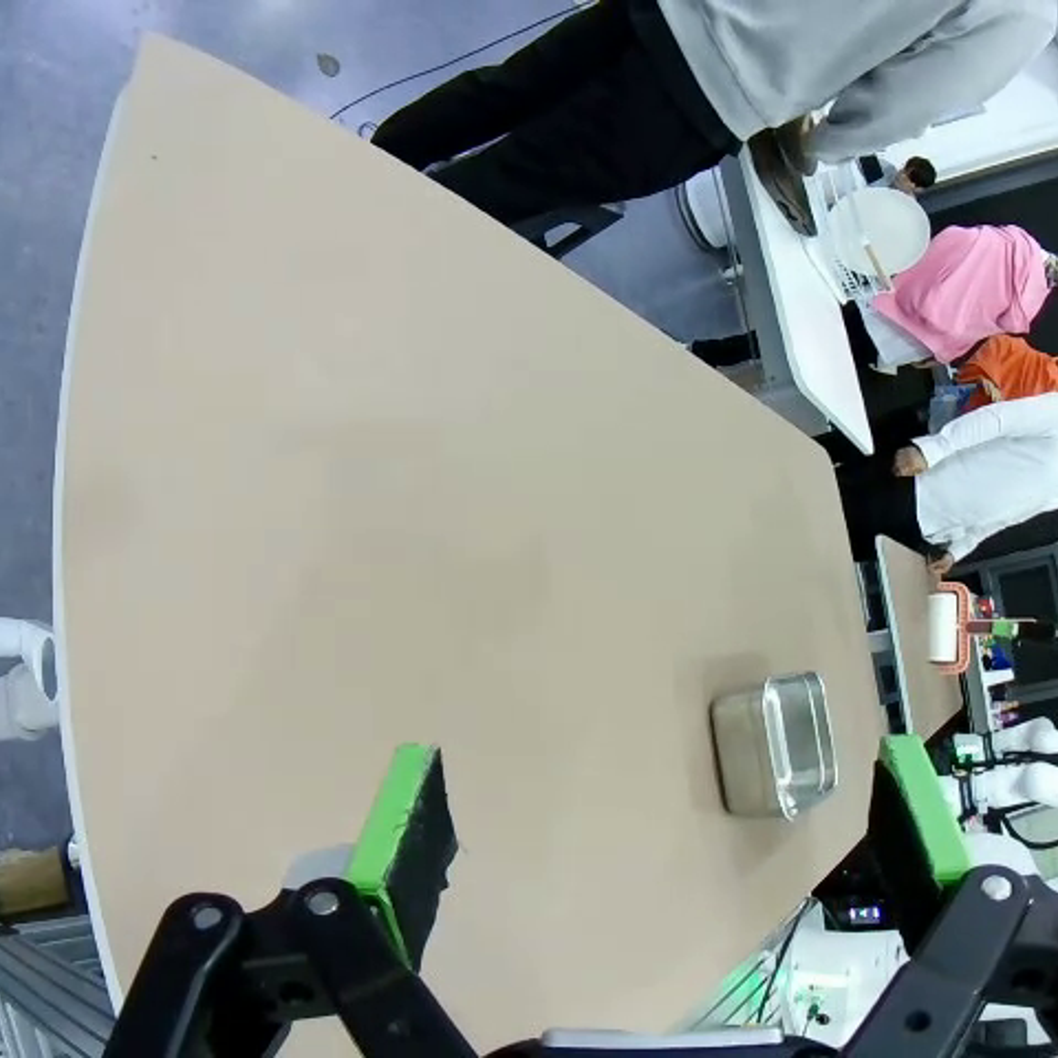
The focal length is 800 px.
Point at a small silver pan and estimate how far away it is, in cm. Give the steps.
Location: (774, 748)
Edges: (764, 682), (784, 818)
Size in pixels = √((784 - 764)² + (818 - 682)²) = 137 px
True size ≈ 11.6 cm
Distance from the camera = focal length × true size / size in pixels = 800 × 11.6 / 137 = 67.7 cm
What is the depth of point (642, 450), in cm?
67.7
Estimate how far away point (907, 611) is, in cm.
232.0
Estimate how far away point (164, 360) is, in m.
0.29
